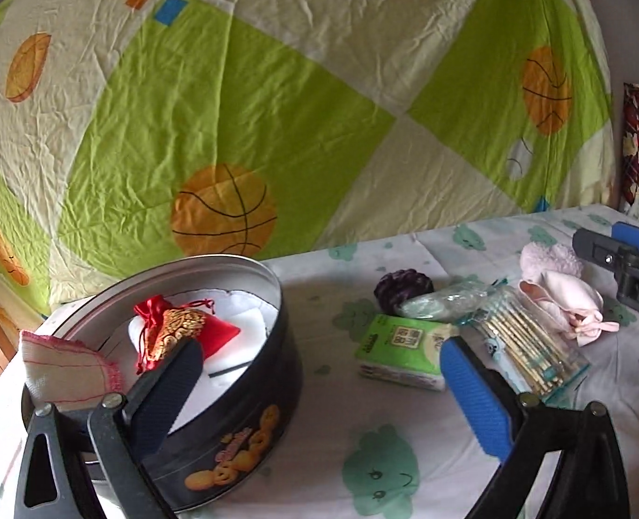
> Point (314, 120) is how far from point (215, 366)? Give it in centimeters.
~27.9 cm
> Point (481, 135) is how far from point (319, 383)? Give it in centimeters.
~39.6 cm
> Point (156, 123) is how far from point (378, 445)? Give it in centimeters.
~38.9 cm
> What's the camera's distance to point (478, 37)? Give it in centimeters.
~26.4 cm
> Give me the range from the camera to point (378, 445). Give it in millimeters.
~149 mm
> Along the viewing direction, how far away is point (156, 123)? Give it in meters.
~0.279 m
